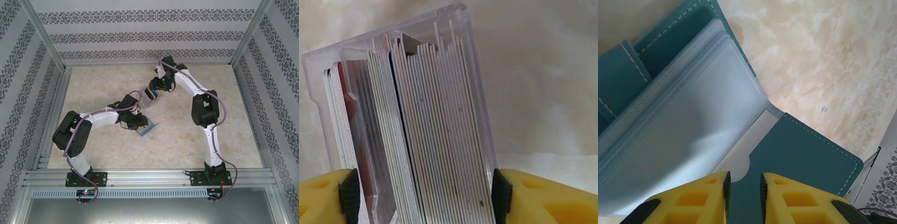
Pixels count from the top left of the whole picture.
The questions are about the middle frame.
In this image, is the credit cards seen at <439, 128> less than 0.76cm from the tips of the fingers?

No

